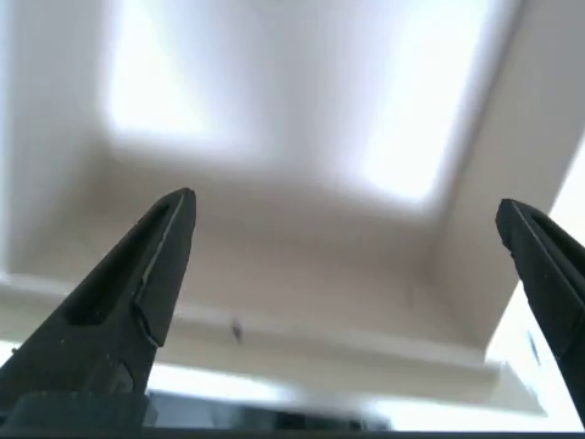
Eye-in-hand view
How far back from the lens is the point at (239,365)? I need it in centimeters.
Somewhere near 22.8 cm.
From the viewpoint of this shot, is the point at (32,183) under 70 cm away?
Yes
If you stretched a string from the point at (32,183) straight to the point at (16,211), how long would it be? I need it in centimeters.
Somewhere around 2.2 cm.
